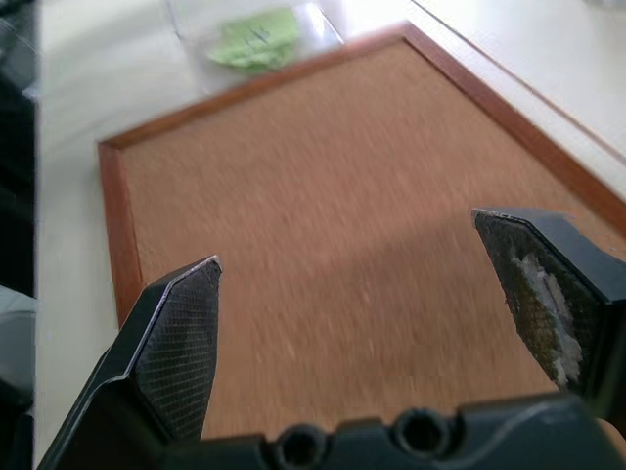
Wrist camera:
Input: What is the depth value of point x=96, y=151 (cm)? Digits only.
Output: 32.9
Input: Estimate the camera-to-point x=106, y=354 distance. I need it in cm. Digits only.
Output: 6.4
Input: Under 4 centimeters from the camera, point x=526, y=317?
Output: No
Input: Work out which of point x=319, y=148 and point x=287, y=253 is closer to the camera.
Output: point x=287, y=253
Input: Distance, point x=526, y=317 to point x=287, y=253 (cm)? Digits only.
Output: 16.7
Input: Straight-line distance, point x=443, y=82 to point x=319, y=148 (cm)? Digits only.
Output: 12.2
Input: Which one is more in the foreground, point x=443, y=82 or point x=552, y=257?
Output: point x=552, y=257
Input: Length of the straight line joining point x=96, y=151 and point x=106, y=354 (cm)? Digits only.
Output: 31.7
